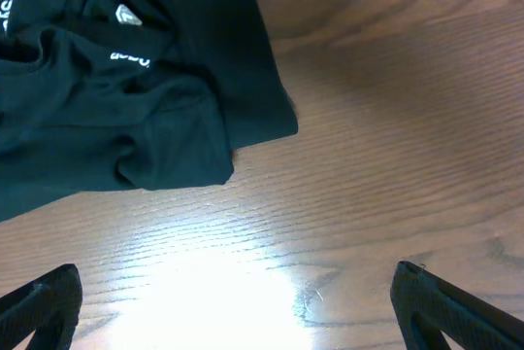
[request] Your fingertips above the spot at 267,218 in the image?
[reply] no
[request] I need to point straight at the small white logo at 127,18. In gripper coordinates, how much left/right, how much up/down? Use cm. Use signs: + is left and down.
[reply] [+8.0, -7.9]
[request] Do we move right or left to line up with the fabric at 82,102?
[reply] left
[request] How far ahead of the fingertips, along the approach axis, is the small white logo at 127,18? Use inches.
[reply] 7.3
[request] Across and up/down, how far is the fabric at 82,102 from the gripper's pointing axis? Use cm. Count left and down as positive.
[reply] [+11.8, -2.0]
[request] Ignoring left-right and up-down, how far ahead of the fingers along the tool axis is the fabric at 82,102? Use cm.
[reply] 17.0
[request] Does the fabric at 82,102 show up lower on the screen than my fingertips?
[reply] no
